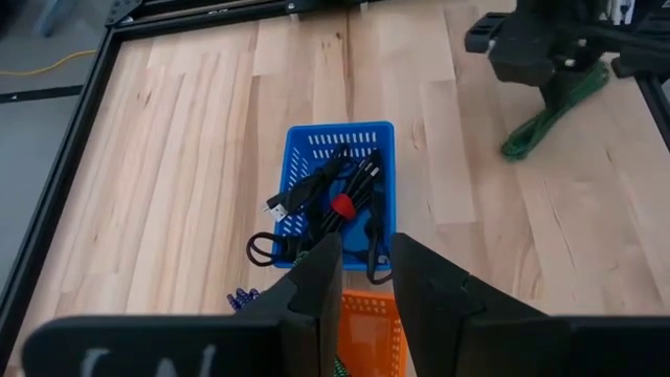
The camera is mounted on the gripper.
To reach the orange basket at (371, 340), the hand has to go right.
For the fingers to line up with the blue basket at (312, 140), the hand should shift 4.0 cm to the left.
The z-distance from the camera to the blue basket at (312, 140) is 38.1 cm.
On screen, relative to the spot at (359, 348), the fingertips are higher.
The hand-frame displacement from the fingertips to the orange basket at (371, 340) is 2.1 cm to the right, 18.4 cm down and 15.4 cm forward.
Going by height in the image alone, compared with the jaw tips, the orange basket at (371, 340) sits lower.
